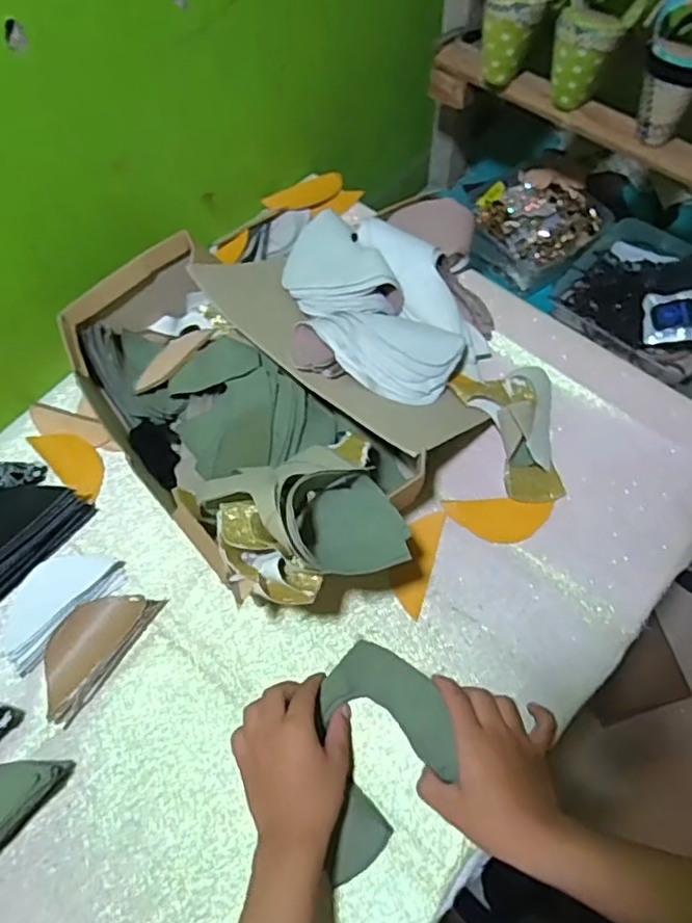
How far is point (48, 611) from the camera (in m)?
0.58
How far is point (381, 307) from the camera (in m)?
0.63
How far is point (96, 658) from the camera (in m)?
0.57
